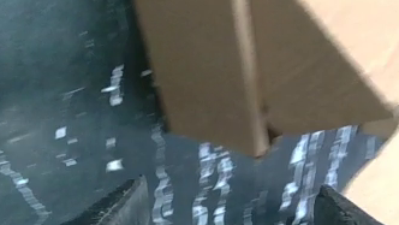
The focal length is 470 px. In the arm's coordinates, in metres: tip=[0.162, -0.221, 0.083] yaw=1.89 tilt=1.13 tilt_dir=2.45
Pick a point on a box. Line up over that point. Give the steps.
Box: pixel (303, 22)
Spot straight below the gripper: (72, 151)
Gap right in the picture ≈ 0.042 m
Gap up in the picture ≈ 0.048 m
Picture right, in the arm's axes = (cos(yaw), sin(yaw)) = (cos(1.89), sin(1.89)) = (-0.314, 0.949)
Picture up, in the arm's axes = (-sin(yaw), cos(yaw)) = (-0.949, -0.314)
Move = gap right × picture right + gap up × picture up = 0.042 × (-0.314, 0.949) + 0.048 × (-0.949, -0.314) = (-0.059, 0.025) m
Goal = tip + move = (0.162, -0.221) + (-0.059, 0.025) = (0.103, -0.196) m
Distance to move = √((-0.059)² + 0.025²) = 0.064 m
Lined up to begin with (within 0.02 m)? 0.064 ≥ 0.02, so no
